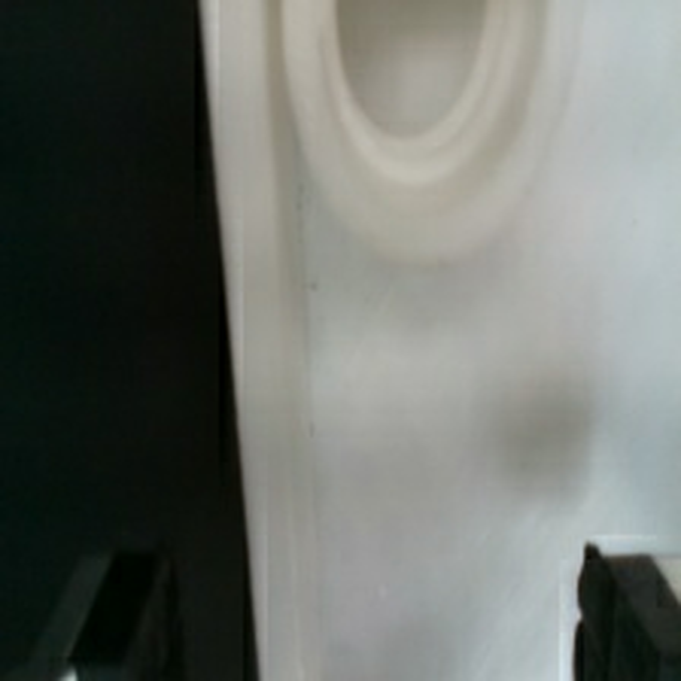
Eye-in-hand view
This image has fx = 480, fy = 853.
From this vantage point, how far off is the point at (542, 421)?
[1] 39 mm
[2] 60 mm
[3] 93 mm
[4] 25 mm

[3]

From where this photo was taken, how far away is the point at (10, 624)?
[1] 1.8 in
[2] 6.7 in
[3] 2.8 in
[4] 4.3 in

[4]

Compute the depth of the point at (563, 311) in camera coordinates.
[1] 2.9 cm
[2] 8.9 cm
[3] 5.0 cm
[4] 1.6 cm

[2]

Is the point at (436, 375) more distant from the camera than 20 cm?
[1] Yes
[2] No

[2]

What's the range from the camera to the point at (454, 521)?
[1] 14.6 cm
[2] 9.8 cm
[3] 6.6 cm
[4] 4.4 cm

[2]

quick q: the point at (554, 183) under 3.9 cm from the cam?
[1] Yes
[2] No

[2]

